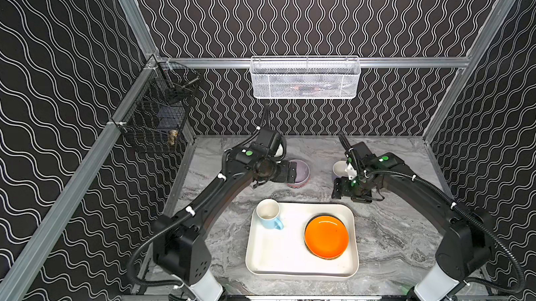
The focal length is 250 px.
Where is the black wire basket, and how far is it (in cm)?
(155, 118), 96.6 cm
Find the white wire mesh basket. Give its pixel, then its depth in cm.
(304, 77), 61.7 cm
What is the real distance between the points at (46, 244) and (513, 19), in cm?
136.9
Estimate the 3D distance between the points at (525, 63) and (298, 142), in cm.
83.5
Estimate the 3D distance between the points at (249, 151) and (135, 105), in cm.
46.3
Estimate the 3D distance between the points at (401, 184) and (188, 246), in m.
0.452
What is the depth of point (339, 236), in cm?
87.3
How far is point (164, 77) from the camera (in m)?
0.966
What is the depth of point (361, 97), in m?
1.101
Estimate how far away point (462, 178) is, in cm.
100.9
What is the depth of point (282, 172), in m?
0.736
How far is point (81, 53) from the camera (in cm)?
62.2
